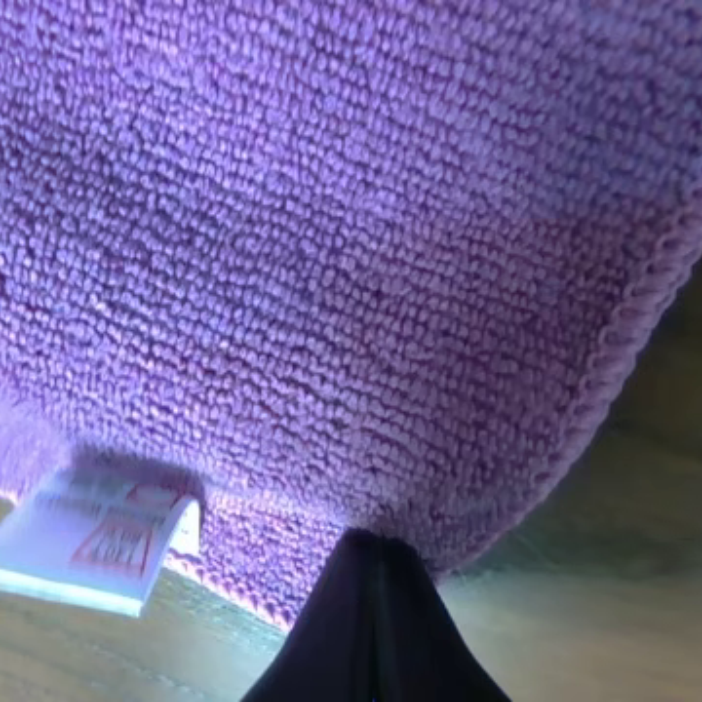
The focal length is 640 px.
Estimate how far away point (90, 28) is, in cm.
7.1
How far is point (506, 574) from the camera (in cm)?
9.3
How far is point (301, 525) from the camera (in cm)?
9.5
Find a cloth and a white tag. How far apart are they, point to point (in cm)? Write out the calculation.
Cloth: at (252, 246), depth ≈ 7.8 cm
White tag: at (75, 548), depth ≈ 8.9 cm
Difference in the image plane ≈ 4.9 cm
Depth difference = 8.9 - 7.8 = 1.1 cm
Distance = √(difference in the image plane² + depth difference²) = √(4.9² + 1.1²) = 5.0 cm
